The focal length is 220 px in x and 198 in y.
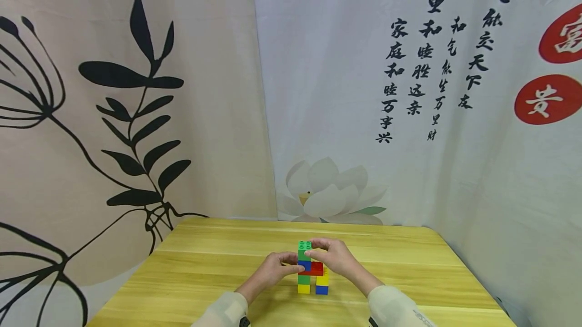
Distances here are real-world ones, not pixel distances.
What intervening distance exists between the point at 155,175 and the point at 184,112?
24.4 centimetres

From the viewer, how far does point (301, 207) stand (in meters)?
0.83

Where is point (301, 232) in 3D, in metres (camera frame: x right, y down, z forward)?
(0.023, 0.281, 0.807)

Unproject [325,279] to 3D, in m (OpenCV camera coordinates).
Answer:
(0.076, 0.326, 0.555)

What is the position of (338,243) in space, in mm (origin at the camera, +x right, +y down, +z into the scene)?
(99, 200, 495)

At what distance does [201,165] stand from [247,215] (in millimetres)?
281

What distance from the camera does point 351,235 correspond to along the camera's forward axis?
2.614ft

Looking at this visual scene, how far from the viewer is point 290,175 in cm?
76.7

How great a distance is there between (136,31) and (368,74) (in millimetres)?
617

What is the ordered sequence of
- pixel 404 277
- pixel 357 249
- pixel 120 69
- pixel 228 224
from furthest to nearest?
pixel 228 224 > pixel 357 249 > pixel 404 277 > pixel 120 69

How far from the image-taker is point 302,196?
81.3cm

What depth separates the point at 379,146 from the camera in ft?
2.32

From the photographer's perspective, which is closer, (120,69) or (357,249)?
(120,69)

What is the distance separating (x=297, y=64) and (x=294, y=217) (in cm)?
59.8

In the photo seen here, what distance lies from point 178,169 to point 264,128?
35.5cm

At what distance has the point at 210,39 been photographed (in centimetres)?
55.9

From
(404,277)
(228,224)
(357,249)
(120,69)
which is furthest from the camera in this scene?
(228,224)

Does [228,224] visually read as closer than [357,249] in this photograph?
No

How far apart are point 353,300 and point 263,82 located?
0.69m

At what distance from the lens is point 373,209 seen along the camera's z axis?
2.710 ft

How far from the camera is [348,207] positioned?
82.7cm

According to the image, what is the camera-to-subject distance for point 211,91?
0.63m

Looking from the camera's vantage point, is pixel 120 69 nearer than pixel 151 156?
Yes
